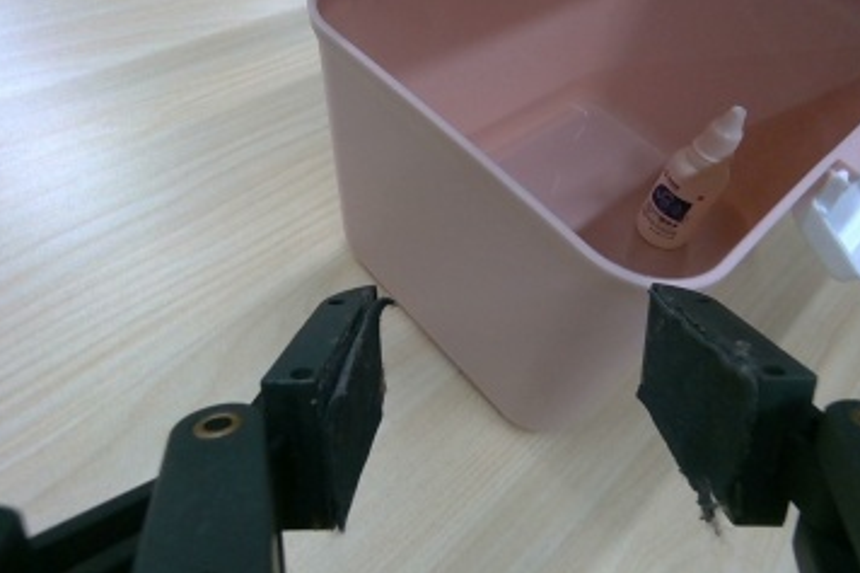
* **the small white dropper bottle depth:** 10 in
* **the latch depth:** 7 in
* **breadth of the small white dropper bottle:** 1 in
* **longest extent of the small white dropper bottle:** 3 in
